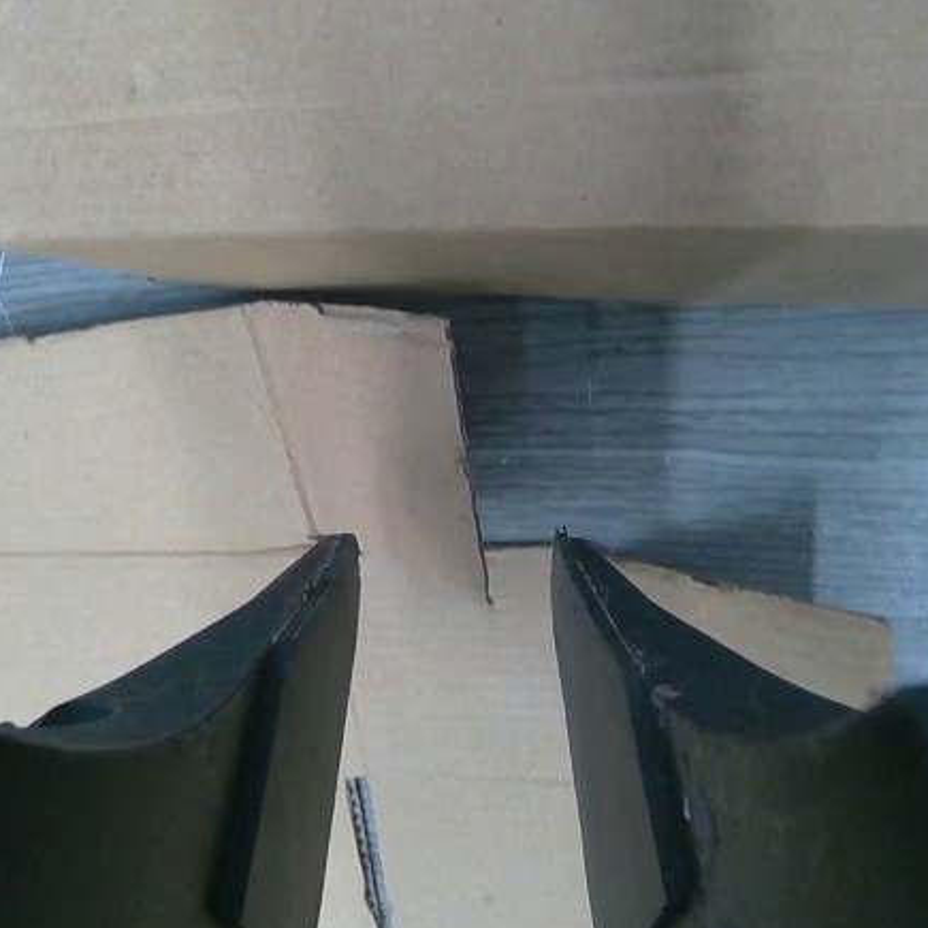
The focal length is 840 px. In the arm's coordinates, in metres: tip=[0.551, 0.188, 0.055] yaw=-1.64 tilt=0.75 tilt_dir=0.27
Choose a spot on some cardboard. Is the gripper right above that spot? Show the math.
Cardboard: at (24, 515)
Spot straight below the gripper: (498, 504)
Gap right in the picture ≈ -0.131 m
Gap up in the picture ≈ -0.012 m
Picture right, in the arm's axes = (cos(yaw), sin(yaw)) = (cos(-1.64), sin(-1.64)) = (-0.069, -0.998)
Picture up, in the arm's axes = (-sin(yaw), cos(yaw)) = (0.998, -0.069)
Move = gap right * picture right + gap up * picture up = -0.131 * (-0.069, -0.998) + (-0.012) * (0.998, -0.069) = (-0.003, 0.132) m
New position = tip + move = (0.551, 0.188) + (-0.003, 0.132) = (0.548, 0.320) m
Distance to move = sqrt((-0.003)^2 + 0.132^2) = 0.132 m
Lined up (within 0.02 m)? 0.132 >= 0.02, so no
